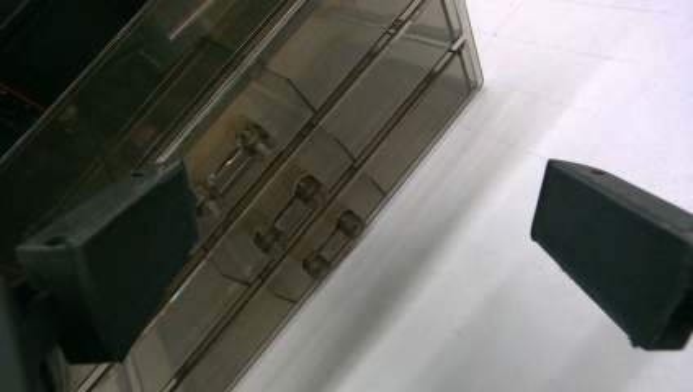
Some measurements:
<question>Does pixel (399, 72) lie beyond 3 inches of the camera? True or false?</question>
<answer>True</answer>
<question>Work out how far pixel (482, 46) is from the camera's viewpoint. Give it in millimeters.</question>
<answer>204 millimeters or so.</answer>
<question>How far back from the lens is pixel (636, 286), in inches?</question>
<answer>Approximately 2.5 inches.</answer>
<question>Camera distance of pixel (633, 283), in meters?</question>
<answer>About 0.064 meters.</answer>
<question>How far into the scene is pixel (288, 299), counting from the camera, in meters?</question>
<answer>I'd say 0.173 meters.</answer>
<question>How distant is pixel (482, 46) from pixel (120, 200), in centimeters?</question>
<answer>The distance is about 20.3 centimeters.</answer>
